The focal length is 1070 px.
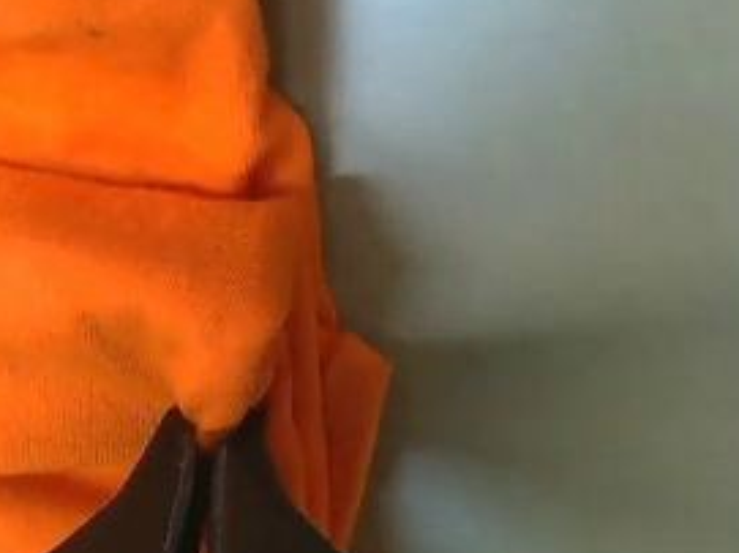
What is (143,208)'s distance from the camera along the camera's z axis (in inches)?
5.36

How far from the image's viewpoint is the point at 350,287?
15.1 cm

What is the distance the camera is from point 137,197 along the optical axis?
13.7 cm

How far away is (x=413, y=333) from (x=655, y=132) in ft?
0.137

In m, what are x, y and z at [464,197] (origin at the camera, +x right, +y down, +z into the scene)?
(0.012, -0.010, 0.142)

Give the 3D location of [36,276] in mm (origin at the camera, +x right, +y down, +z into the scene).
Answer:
(-43, 0, 135)

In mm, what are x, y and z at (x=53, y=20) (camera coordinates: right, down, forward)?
(-40, -32, 131)

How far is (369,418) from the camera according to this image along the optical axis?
148 millimetres

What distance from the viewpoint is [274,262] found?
0.436ft

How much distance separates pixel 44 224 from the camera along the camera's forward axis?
136 millimetres

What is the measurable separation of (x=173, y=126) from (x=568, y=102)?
0.049 m

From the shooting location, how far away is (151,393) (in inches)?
5.38

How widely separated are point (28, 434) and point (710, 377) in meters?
0.090

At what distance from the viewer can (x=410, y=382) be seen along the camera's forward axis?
0.153m

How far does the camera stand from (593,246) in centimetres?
13.9

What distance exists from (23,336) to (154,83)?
38 millimetres

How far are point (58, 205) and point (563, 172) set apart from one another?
0.065 metres

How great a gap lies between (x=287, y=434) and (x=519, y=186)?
0.142ft
